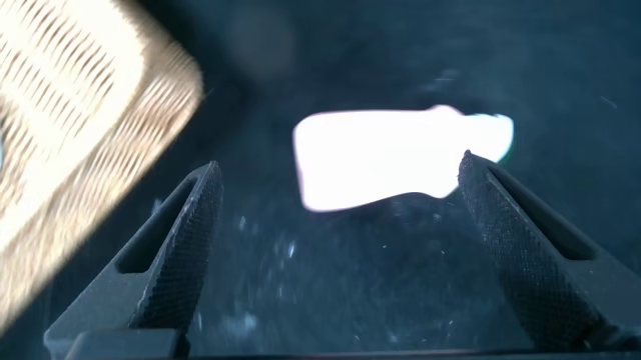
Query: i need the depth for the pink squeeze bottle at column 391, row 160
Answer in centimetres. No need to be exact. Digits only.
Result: 18
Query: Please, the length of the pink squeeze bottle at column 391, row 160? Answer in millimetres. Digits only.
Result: 123
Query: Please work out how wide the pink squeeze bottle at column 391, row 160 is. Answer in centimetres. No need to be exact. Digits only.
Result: 5
